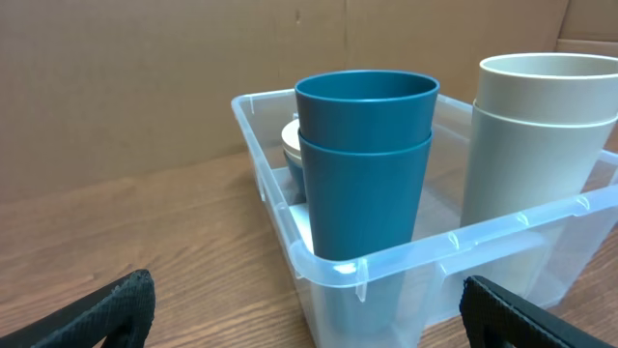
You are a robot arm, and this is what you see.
Along the approach axis only, how far from the fingertips to the blue cup at (365, 107)? (in inches) 3.5 inches in the pointing direction.
Tell me which way, left or right, the TCP should go for the container at (550, 235). Right, as far as I can tell.
What is the lateral distance, with direction, from the gripper tips to the blue cup at (365, 107)? (in inches) Probably 1.1 inches to the right.
Which one, up or down in the camera frame, makes the tool point straight at the blue cup at (365, 107)? It has to go up to point at the blue cup at (365, 107).
Quick check: fingertips to the container at (550, 235), along the approach axis, how far? (in inches) Looks like 4.2 inches.
